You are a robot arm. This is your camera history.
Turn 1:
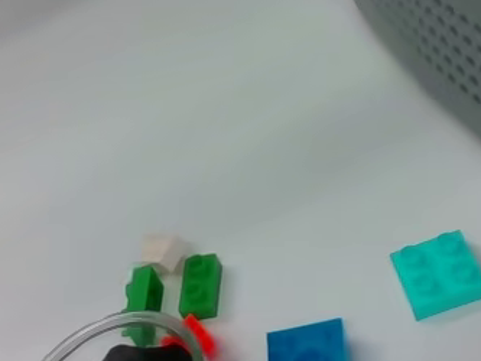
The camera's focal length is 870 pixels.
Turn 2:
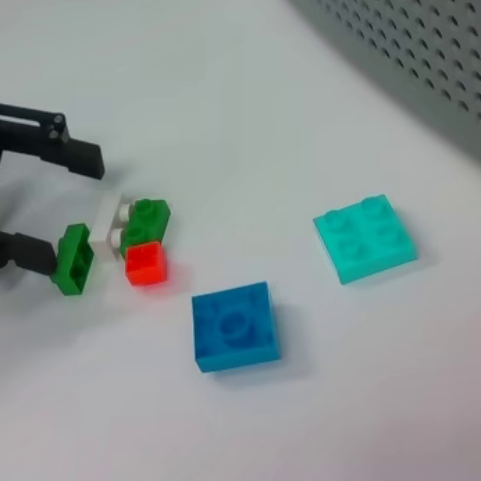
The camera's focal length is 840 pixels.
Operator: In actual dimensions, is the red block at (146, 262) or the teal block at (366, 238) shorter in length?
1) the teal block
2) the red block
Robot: 2
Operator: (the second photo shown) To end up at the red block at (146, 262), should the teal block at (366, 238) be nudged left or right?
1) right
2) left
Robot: 2
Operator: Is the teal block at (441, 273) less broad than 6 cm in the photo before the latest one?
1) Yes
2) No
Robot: 1
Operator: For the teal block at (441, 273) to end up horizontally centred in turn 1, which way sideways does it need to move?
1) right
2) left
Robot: 2
